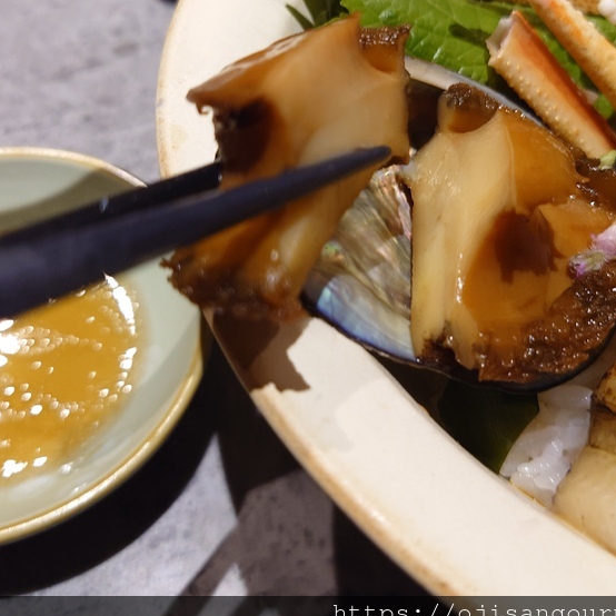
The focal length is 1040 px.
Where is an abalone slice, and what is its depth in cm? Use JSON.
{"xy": [519, 248], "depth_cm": 15.3}
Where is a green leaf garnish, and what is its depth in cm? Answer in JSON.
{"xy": [438, 18], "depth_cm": 19.4}
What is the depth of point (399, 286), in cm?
15.6
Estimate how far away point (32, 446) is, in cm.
17.4
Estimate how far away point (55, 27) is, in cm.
25.3
